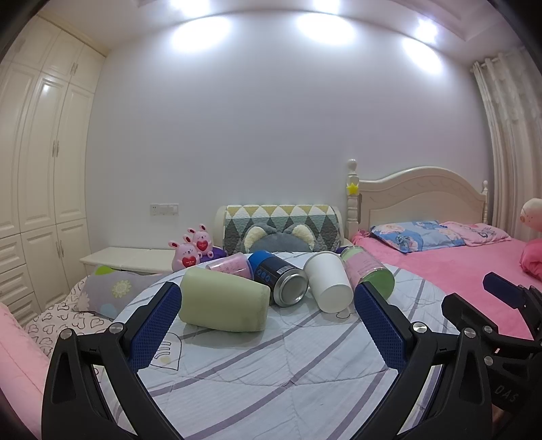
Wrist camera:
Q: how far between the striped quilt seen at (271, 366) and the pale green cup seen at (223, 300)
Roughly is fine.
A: About 9 cm
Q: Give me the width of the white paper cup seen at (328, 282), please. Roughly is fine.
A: About 6 cm
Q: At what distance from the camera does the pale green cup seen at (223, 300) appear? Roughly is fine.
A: About 22 cm
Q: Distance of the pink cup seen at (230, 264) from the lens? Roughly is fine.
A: About 35 cm
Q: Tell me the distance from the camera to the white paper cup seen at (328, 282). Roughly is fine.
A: About 27 cm
